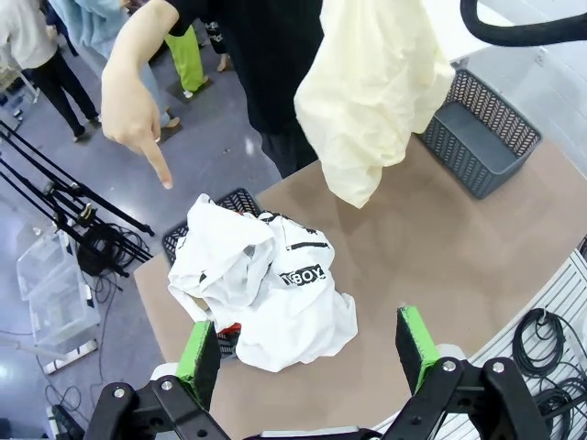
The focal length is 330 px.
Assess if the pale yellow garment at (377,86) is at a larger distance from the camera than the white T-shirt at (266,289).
no
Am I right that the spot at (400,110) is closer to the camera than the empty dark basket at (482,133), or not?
yes
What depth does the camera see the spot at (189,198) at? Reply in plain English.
The range from the camera to the spot at (189,198) is 195.4 centimetres.
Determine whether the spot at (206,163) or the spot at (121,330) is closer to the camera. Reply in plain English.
Of the spot at (206,163) and the spot at (121,330), the shallower in depth is the spot at (121,330).
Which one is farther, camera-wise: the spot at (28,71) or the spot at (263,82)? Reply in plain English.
In terms of distance to the camera, between the spot at (28,71) and the spot at (263,82) the larger belongs to the spot at (28,71).
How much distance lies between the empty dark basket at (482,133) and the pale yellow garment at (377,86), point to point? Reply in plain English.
Taking depth into account, the empty dark basket at (482,133) and the pale yellow garment at (377,86) are 57.5 centimetres apart.
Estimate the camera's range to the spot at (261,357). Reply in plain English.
The distance between the lens and the spot at (261,357) is 52.6 centimetres.
